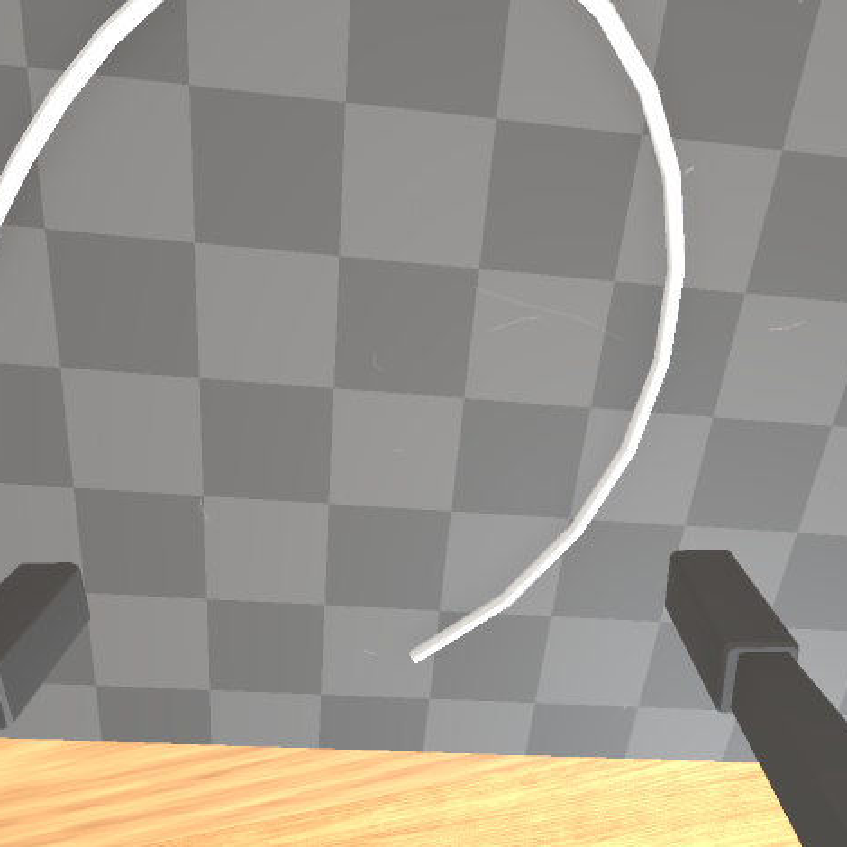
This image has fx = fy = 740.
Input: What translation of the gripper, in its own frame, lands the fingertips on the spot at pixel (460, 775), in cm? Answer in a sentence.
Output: It needs 1.7 cm to the right, 18.1 cm down and 14.1 cm forward.
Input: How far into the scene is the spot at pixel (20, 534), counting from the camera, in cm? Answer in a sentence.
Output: That's 25.0 cm.
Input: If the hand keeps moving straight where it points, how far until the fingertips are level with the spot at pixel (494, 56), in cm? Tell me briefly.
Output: About 12.8 cm along the axis.
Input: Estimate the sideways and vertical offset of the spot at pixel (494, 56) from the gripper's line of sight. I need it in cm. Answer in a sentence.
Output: The move is 2.5 cm to the right and 8.4 cm up.
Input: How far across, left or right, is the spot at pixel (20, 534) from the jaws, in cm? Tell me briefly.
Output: For the spot at pixel (20, 534): 13.2 cm to the left.
